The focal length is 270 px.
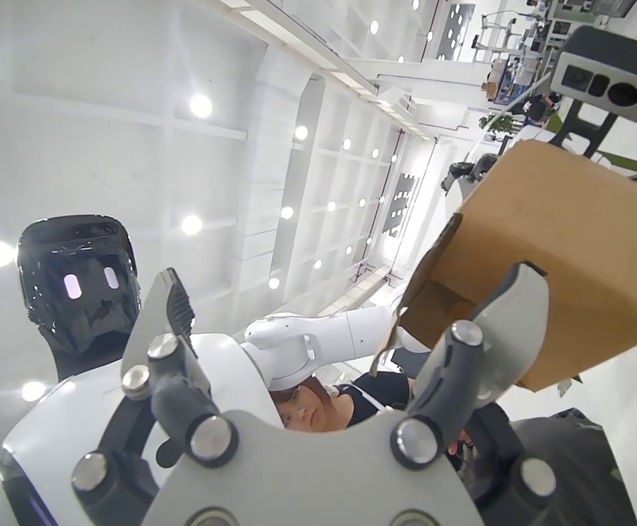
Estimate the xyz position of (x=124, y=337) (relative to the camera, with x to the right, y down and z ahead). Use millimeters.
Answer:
(-311, 118, 433)

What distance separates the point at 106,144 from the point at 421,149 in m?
6.33

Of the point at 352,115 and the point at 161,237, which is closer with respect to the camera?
the point at 161,237

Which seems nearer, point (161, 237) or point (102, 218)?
point (102, 218)

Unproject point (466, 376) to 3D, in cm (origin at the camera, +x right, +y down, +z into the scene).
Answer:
(3.9, 3.0, 7.1)

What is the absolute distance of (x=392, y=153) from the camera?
22.833ft

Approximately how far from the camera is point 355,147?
5.83 metres

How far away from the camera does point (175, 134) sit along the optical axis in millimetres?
3533

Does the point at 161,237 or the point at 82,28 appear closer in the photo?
the point at 82,28

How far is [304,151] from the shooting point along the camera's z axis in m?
4.93

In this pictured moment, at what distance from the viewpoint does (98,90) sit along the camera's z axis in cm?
282.4

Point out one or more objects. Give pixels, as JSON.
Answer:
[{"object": "carton", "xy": [568, 247]}]

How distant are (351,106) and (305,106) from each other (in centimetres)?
100.2

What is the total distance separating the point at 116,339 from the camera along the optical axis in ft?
1.38

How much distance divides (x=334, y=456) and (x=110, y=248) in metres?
0.52

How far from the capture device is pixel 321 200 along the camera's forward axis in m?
5.63

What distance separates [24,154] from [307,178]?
12.476ft

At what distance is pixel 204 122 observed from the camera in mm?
3712
